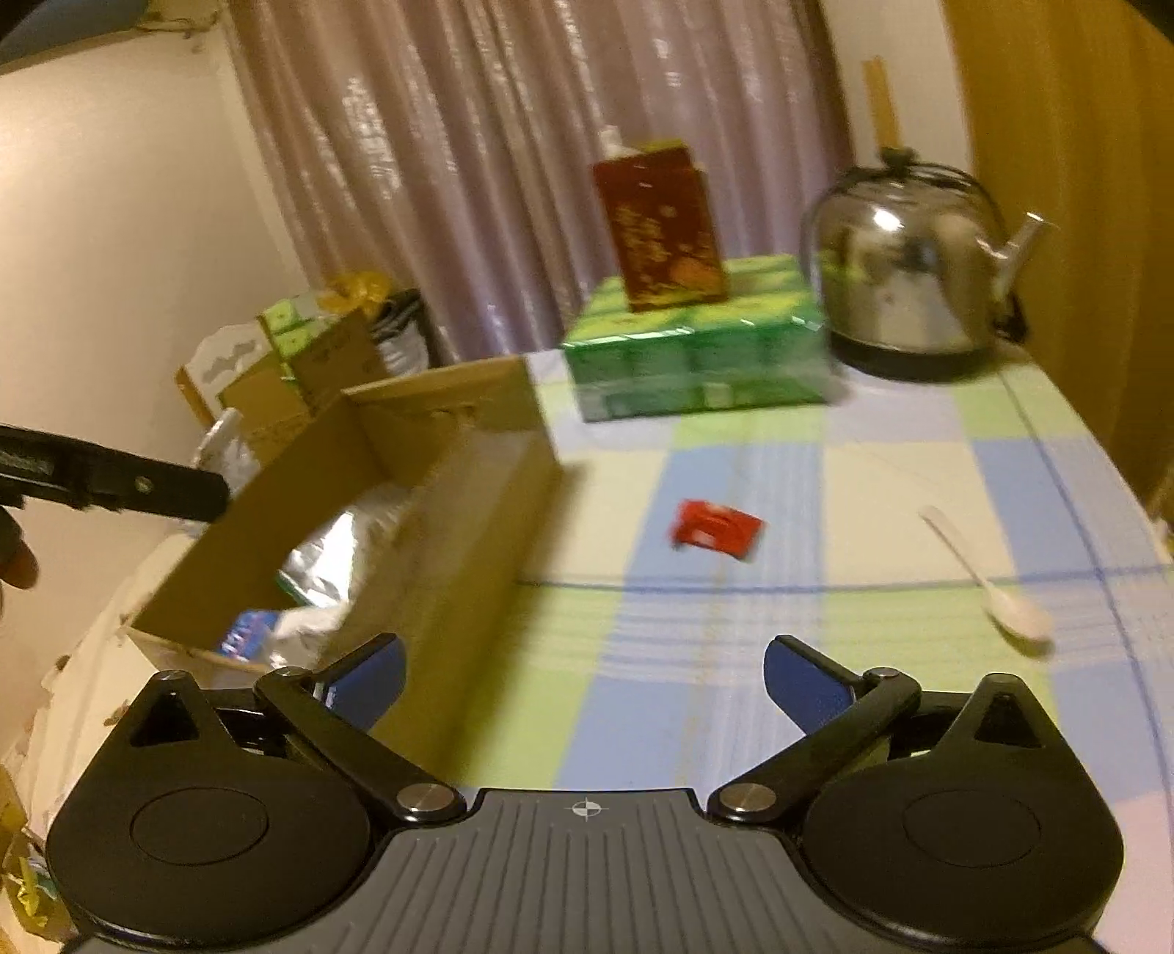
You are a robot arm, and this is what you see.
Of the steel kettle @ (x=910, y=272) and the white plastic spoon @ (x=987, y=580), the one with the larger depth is the steel kettle.
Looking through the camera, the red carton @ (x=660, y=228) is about 49.0 centimetres away.
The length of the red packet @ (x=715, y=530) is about 6.5 centimetres.
